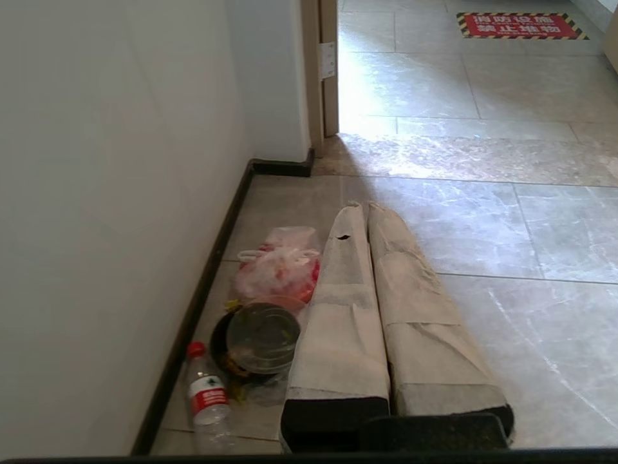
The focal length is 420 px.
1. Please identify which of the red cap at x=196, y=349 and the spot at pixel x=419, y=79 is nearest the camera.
The red cap at x=196, y=349, I think.
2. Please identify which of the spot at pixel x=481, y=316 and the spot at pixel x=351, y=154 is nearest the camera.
The spot at pixel x=481, y=316, I think.
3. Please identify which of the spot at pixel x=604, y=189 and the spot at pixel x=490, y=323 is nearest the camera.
The spot at pixel x=490, y=323, I think.
